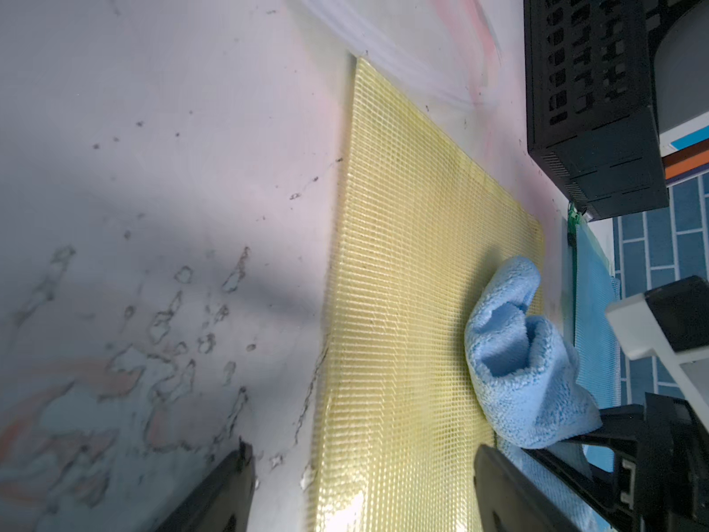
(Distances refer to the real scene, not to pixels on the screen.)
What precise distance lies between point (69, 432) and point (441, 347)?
15.5 centimetres

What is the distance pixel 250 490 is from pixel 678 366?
8.57 inches

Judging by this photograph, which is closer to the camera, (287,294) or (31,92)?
(31,92)

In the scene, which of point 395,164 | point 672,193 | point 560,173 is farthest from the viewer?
point 672,193

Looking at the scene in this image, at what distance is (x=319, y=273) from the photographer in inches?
4.81

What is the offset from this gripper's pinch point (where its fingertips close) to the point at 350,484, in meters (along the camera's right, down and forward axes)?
(-0.004, 0.030, 0.029)

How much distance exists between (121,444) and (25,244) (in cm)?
5.1

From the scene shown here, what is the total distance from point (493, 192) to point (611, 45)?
17.1 centimetres

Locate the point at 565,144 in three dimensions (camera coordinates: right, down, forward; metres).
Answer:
(0.202, -0.108, 0.285)

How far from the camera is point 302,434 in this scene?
10.9 cm

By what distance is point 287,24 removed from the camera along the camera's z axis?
125 millimetres

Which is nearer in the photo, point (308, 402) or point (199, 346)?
point (199, 346)

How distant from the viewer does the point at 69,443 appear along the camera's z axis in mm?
71

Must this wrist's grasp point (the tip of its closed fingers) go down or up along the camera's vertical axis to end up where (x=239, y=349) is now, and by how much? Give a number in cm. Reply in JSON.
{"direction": "up", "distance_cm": 3.0}

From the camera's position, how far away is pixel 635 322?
0.167 meters

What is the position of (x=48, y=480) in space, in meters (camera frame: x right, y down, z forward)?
(-0.071, 0.046, 0.068)

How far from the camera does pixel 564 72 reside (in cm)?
29.2

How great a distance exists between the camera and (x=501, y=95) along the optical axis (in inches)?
10.44

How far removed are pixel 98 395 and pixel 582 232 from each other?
0.479 metres

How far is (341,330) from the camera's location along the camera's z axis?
0.126 meters

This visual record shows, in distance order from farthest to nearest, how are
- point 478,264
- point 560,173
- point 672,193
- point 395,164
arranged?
point 672,193, point 560,173, point 478,264, point 395,164

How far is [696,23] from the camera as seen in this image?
0.291m

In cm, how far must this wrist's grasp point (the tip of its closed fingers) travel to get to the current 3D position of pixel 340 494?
4.1

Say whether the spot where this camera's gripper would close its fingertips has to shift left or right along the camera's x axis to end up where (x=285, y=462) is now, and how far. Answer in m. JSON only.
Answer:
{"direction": "left", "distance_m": 0.028}

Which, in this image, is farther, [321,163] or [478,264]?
[478,264]

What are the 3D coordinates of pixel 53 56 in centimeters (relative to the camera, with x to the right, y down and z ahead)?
(-7.4, -4.8, 7.9)

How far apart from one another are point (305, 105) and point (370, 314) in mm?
87
